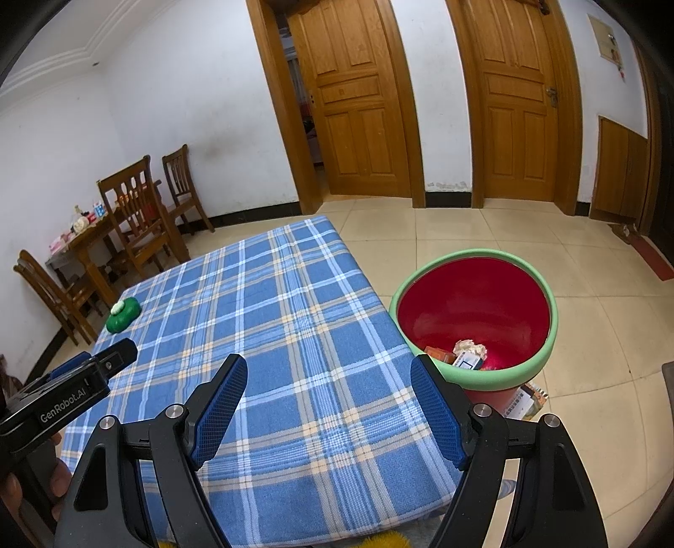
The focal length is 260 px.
depth of the surface at <249, 174>
(Unit: feet) Round it. -> About 6 ft from the camera.
I need the actual distance from the round green-rimmed red bin at <474, 314> to the surface at <205, 209>, not the on-screen one. (Unit: feet) Round it. -> Looks like 8 ft.
Distance, the surface at <249, 174> to the surface at <398, 379>? (Unit: feet) Round it. -> ~7 ft
Which one is more in the foreground, the surface at <398, 379> or the round green-rimmed red bin at <474, 314>? -> The surface at <398, 379>.
How far from the camera would you say the surface at <205, 209> is? (Unit: feet) Round it. -> Looks like 7 ft.
